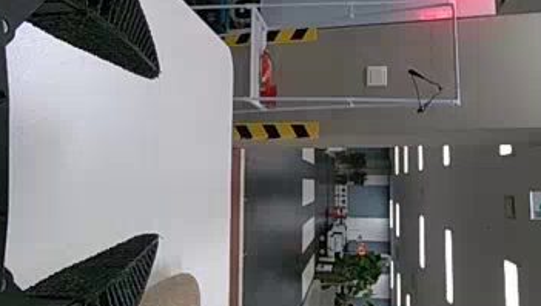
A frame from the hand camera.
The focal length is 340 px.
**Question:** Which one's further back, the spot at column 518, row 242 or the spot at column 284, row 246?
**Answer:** the spot at column 284, row 246

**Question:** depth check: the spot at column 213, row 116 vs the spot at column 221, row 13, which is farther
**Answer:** the spot at column 221, row 13

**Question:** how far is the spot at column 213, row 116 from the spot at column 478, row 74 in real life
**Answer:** around 191 centimeters

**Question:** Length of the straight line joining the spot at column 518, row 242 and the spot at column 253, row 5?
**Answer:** around 353 centimeters

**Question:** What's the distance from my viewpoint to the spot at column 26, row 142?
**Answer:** around 25 centimeters

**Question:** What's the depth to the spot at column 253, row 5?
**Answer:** around 186 centimeters

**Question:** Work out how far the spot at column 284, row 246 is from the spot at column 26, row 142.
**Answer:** around 492 centimeters

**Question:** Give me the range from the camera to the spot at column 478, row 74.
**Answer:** around 187 centimeters

